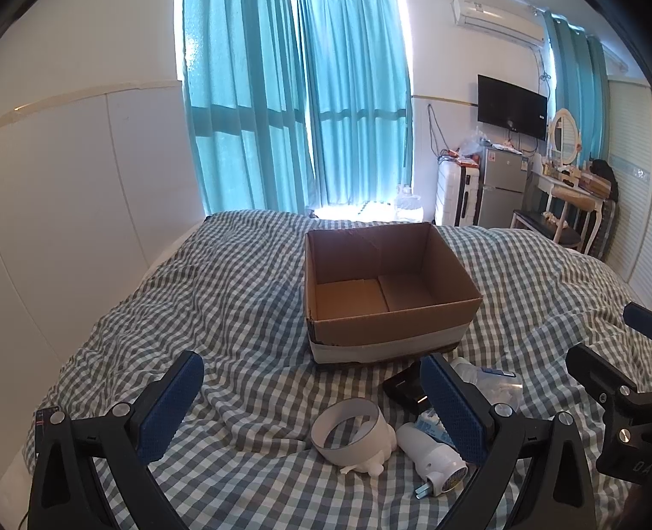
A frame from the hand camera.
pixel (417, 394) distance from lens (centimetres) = 26.7
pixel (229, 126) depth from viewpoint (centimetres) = 108.7
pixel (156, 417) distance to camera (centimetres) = 5.9
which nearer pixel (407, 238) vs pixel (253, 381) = pixel (253, 381)
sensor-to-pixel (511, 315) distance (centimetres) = 35.7
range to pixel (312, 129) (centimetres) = 217.7
